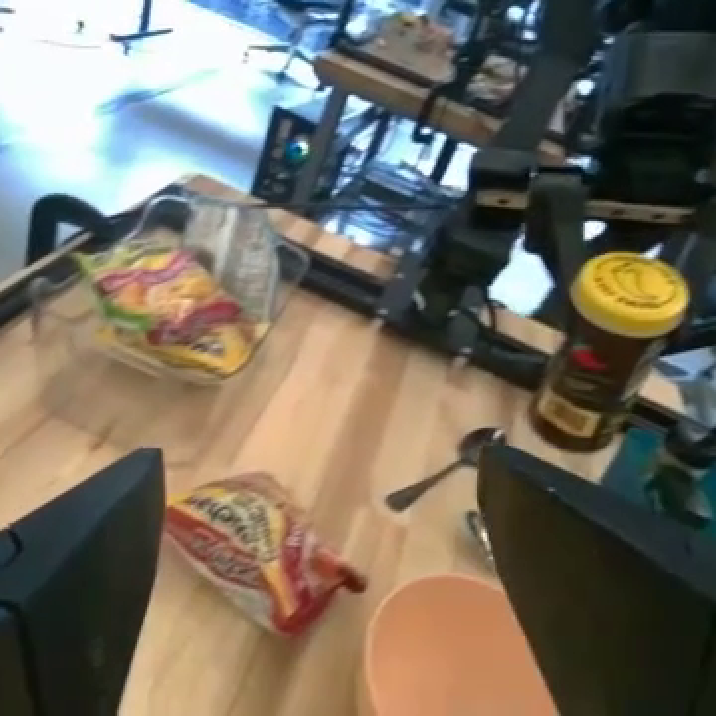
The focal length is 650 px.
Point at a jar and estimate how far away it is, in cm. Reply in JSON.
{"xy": [607, 353], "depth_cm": 31.6}
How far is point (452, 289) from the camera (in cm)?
75.0
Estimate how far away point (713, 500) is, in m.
0.61
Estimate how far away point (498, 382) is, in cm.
76.6
